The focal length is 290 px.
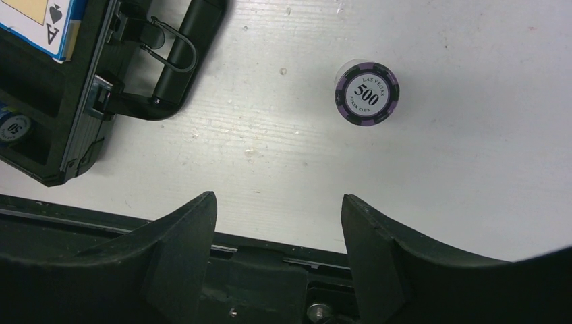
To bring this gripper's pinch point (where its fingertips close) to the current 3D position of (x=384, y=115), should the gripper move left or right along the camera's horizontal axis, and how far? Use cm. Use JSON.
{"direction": "right", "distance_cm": 6.7}

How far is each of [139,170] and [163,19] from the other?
0.492 feet

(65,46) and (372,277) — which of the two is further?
(65,46)

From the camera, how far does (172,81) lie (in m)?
0.245

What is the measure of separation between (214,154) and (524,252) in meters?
0.317

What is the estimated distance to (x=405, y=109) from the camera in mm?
249

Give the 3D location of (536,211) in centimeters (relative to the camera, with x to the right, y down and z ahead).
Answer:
(23.2, 4.6, 26.5)

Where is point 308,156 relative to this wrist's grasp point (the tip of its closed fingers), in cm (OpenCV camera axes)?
(2.6, -2.3, 12.6)

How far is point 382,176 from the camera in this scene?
273 mm

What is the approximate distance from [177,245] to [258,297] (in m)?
0.287

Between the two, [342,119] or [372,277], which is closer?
[372,277]

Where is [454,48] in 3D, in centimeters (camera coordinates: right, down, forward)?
(13.4, -8.9, 22.8)

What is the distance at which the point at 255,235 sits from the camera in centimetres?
31.6

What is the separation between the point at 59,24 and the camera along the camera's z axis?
0.651ft

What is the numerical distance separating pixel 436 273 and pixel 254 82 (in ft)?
0.746

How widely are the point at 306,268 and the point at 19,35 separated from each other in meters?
0.324

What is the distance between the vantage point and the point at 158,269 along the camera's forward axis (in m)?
0.079

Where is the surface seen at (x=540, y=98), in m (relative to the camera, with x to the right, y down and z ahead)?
(0.206, -0.050, 0.232)

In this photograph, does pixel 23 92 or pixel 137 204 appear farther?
pixel 137 204

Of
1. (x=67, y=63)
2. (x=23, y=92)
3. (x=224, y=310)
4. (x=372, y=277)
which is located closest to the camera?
(x=372, y=277)

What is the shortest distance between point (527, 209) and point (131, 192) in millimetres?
392

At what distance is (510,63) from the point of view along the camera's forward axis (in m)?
0.226

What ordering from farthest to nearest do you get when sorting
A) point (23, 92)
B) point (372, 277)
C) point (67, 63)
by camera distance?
point (23, 92) > point (67, 63) > point (372, 277)

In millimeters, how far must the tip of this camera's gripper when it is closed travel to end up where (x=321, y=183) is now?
140

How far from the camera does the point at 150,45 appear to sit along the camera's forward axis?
230mm

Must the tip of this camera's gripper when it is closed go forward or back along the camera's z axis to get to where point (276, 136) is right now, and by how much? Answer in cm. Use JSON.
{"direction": "forward", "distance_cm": 12.4}

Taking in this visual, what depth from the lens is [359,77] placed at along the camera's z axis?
181 mm
